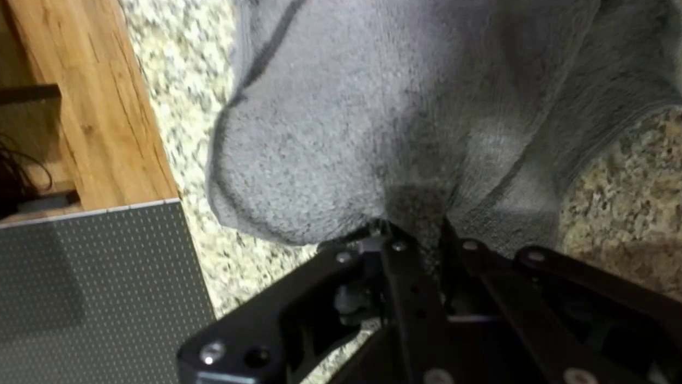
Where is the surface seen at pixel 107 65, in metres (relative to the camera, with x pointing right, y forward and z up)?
(-0.648, 1.113, 0.351)

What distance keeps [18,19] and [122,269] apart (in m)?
0.773

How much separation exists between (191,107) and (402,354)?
278 millimetres

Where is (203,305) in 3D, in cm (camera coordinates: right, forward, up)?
(-47.1, 136.5, -38.8)

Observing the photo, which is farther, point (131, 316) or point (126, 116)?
point (131, 316)

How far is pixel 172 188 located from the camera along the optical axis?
4.019 ft

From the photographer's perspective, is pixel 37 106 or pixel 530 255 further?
pixel 37 106

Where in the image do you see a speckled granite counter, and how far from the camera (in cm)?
(634, 199), 32.1 cm

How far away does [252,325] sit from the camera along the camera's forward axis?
0.092 meters

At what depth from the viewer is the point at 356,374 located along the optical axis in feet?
0.264

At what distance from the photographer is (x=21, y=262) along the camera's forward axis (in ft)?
4.363

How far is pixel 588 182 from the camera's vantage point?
0.317 m

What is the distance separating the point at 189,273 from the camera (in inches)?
52.12

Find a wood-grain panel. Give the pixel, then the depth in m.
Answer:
(92, 106), 1.154 m

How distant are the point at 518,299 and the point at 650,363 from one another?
35 mm

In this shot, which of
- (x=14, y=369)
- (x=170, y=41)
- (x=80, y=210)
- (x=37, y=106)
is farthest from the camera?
(x=14, y=369)

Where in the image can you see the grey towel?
(318, 149)

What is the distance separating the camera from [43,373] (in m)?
1.484

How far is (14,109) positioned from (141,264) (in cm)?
58.1

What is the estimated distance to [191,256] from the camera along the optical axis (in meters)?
1.303
